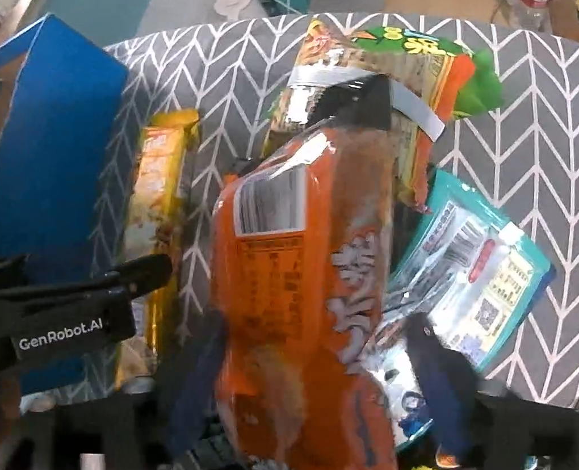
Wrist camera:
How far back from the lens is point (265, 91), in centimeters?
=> Depth: 23.8 centimeters.
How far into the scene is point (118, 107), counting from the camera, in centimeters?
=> It's roughly 28.8 centimeters from the lens.
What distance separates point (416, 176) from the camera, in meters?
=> The camera is 0.131 meters from point (416, 176).
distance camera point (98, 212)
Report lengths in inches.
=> Approximately 11.0 inches.
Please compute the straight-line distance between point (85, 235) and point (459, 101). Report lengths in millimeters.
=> 301 millimeters or so.
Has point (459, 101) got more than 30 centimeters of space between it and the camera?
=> no
